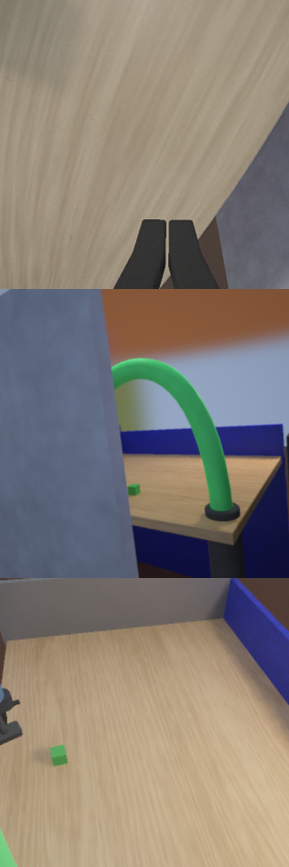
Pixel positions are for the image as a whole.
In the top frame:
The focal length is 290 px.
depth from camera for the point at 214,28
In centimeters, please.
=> about 9.7 cm
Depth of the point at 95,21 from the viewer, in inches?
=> about 3.9 in
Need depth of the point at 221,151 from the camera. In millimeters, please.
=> about 122 mm
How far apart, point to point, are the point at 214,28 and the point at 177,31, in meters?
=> about 0.014 m
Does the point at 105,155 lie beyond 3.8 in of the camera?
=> yes
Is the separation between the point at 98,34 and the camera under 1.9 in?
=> no
